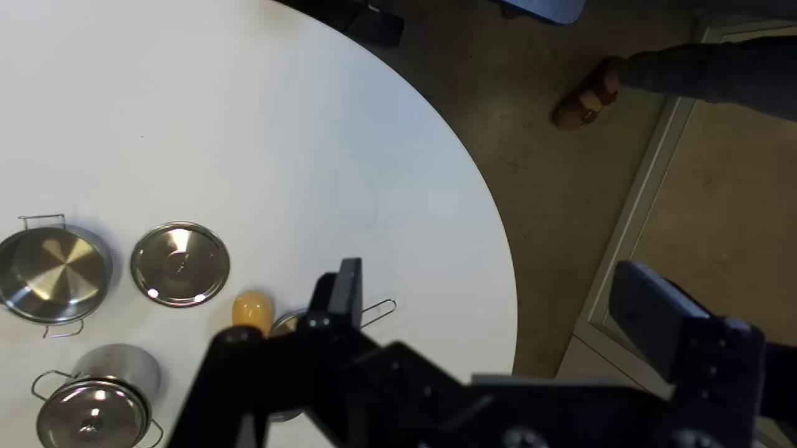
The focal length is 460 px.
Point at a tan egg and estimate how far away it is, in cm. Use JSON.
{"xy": [253, 307], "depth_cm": 50.5}
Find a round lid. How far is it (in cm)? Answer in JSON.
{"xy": [181, 257], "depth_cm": 49.6}
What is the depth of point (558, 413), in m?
0.088
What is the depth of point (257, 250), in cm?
51.7
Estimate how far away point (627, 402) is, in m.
0.092
